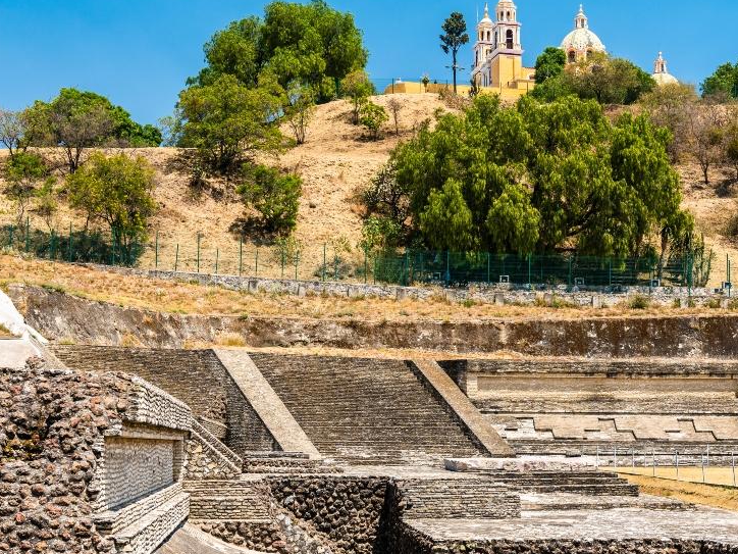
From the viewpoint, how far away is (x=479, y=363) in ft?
105

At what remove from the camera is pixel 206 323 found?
36.8 m

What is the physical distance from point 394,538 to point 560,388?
48.8ft

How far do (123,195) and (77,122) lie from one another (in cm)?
1209

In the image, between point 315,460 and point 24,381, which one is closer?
point 24,381

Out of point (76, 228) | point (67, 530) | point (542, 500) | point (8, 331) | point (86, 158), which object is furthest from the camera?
point (86, 158)

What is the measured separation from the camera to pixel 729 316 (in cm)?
3692

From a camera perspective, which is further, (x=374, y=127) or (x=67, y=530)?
(x=374, y=127)

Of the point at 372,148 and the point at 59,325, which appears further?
the point at 372,148

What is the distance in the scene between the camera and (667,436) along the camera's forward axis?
3179 centimetres

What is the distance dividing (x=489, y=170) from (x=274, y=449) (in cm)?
2156

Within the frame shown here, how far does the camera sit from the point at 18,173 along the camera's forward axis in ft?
178

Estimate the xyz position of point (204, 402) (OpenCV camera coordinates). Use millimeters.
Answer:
(-3712, 2838, 28898)

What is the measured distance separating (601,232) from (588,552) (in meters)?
30.9

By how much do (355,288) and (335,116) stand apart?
27907 mm

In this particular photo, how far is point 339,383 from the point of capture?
99.5 feet

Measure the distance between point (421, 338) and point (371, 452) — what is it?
1059 cm

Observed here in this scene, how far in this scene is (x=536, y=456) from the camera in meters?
30.0

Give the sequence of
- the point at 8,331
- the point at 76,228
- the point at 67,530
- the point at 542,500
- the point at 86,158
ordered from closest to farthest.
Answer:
the point at 67,530, the point at 542,500, the point at 8,331, the point at 76,228, the point at 86,158

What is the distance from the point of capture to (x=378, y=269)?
148 ft

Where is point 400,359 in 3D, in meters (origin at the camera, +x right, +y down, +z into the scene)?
(0.78, 2.07, 31.75)

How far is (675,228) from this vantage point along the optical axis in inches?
1874

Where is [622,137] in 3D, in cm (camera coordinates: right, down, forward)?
(952, -526, 4707)
